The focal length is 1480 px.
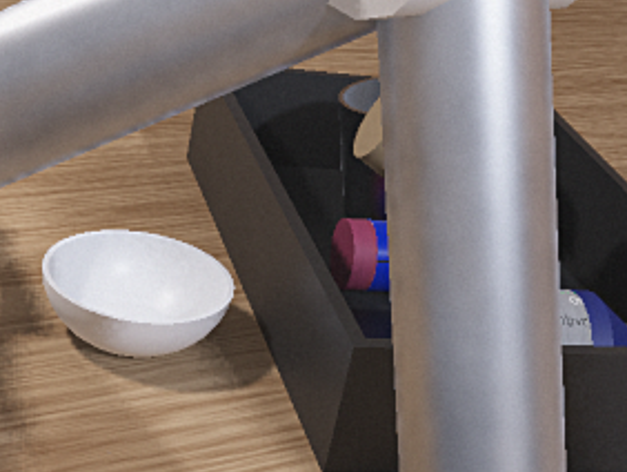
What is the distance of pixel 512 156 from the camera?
45.8cm

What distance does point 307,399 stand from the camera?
0.770 m

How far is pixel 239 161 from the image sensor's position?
0.926m

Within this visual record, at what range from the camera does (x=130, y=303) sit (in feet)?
2.788

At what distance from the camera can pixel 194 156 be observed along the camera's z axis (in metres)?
1.040

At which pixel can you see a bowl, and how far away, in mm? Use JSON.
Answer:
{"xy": [136, 290], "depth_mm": 855}

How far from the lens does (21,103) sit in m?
0.499
